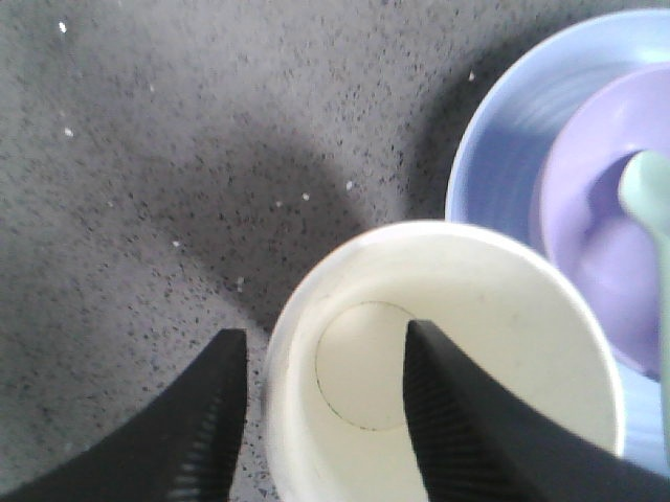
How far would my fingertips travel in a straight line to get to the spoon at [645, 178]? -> 204 millimeters
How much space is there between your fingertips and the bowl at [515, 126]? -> 177 millimeters
